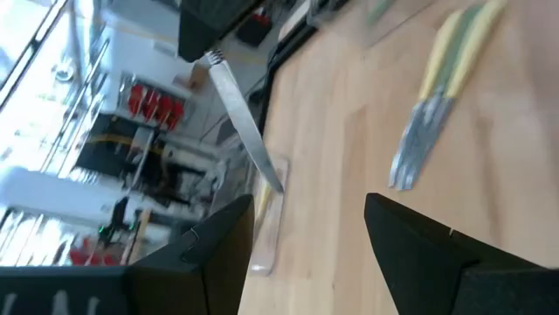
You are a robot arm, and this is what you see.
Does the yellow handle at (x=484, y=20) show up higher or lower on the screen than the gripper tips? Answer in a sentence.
The yellow handle at (x=484, y=20) is higher in the image.

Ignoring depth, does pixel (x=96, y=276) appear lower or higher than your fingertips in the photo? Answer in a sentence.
In the photo, pixel (x=96, y=276) appears lower than the fingertips.

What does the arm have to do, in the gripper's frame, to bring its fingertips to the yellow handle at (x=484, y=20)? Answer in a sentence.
To touch the yellow handle at (x=484, y=20), the robot must shift its gripper 20.9cm right, 9.4cm up and 24.2cm forward.

